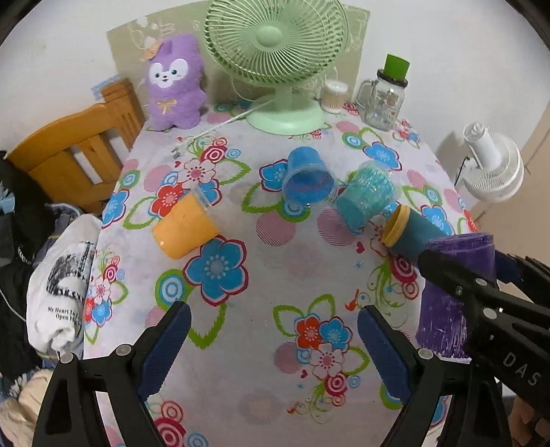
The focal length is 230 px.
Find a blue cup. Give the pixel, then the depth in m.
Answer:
(307, 180), 0.350 m

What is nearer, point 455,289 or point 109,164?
point 455,289

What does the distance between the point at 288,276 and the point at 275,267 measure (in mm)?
20

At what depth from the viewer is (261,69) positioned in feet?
0.93

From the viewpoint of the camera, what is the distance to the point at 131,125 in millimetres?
452

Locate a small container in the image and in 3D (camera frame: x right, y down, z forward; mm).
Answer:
[333, 94], at (134, -302, 448)

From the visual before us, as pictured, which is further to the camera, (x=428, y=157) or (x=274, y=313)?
(x=428, y=157)

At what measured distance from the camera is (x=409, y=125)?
501 millimetres

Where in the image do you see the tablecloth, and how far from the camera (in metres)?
(270, 261), 0.285 metres

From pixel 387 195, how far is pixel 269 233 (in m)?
0.17

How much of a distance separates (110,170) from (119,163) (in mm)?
35

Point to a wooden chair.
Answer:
(57,171)

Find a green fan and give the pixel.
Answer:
(276, 55)

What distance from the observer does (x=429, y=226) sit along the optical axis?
0.26 metres

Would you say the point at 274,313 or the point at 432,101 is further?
the point at 432,101

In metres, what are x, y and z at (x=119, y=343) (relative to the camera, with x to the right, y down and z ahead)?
(-0.206, 0.153, 0.212)

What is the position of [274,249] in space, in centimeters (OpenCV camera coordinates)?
(-0.1, 3.4, 29.4)

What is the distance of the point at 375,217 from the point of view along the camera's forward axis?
1.071ft

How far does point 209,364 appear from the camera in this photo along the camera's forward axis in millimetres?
212

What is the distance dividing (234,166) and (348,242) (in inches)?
8.87

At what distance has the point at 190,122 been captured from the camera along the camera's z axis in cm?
43.8

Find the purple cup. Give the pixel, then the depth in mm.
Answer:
(450, 316), 93 mm

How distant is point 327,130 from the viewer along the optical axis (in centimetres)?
44.6
